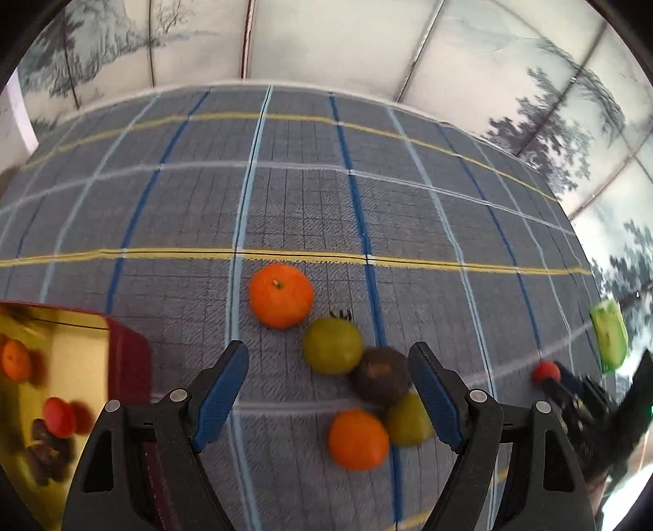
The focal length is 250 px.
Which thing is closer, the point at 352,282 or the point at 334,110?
the point at 352,282

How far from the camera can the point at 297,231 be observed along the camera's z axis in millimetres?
199

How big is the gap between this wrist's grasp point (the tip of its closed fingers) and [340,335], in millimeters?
10

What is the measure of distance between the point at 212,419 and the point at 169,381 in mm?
89

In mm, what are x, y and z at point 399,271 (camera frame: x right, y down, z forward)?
(60, -5, 203)

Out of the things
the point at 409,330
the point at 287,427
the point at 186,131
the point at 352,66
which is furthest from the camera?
the point at 352,66

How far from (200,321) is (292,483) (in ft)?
0.399

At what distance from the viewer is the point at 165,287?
154 millimetres

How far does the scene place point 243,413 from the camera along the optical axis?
0.131 meters

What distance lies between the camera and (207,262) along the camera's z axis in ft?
0.558

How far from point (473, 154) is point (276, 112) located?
34.7 centimetres

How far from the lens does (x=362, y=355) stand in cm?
14.7

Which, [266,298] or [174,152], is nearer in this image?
[266,298]

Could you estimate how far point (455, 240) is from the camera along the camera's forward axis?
23.8cm

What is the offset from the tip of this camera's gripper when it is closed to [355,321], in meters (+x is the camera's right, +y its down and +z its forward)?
(0.020, -0.003, 0.044)

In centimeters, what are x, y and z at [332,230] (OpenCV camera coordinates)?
(0.4, -3.8, 20.6)

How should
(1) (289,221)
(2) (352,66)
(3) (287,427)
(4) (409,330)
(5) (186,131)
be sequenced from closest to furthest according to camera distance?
1. (3) (287,427)
2. (4) (409,330)
3. (1) (289,221)
4. (5) (186,131)
5. (2) (352,66)

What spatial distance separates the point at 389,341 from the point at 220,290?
0.125m

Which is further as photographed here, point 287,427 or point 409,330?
point 409,330

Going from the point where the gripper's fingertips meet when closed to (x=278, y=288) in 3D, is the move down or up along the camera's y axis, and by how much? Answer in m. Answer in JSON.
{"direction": "up", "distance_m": 0.028}

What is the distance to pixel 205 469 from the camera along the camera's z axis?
0.108 metres

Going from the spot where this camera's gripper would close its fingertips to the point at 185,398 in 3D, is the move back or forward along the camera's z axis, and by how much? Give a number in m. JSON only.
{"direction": "back", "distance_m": 0.064}

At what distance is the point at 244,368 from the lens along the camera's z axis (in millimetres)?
103

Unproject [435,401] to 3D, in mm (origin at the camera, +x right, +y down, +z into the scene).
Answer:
(39, 45, 77)

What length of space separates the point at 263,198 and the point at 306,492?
22.8 centimetres

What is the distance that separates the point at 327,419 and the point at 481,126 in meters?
0.928

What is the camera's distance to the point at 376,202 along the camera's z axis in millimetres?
235
